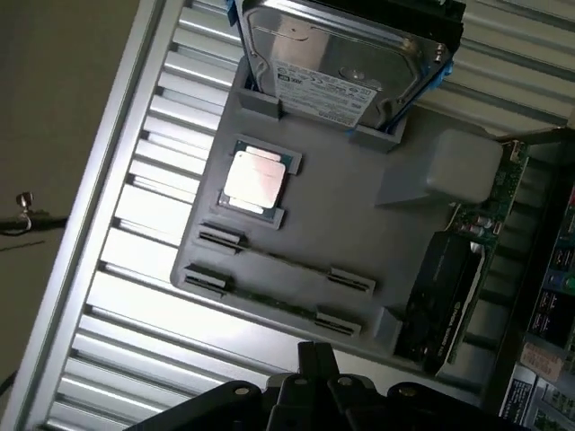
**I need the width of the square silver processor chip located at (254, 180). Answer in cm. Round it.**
~4 cm.

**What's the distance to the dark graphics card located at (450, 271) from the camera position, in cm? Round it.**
~23 cm.

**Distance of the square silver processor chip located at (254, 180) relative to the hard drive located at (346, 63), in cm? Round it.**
~13 cm.

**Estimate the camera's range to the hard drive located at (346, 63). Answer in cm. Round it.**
~18 cm.

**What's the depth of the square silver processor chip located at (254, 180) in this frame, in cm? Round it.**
~28 cm.

